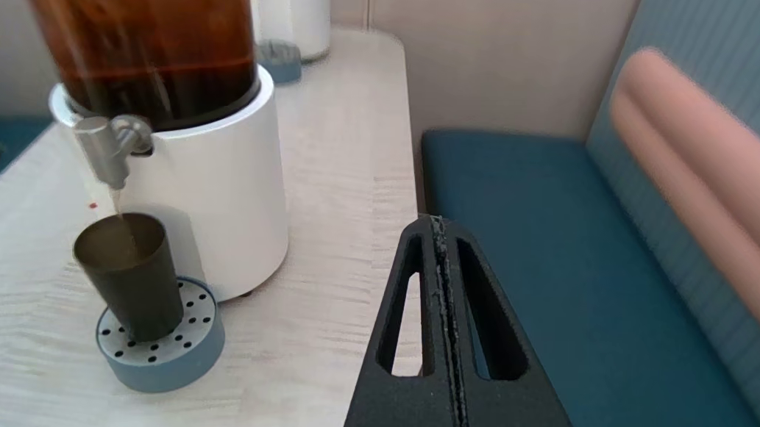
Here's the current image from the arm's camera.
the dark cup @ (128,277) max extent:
13 centimetres
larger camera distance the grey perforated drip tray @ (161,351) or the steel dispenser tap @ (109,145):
The grey perforated drip tray
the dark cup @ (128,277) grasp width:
7 centimetres
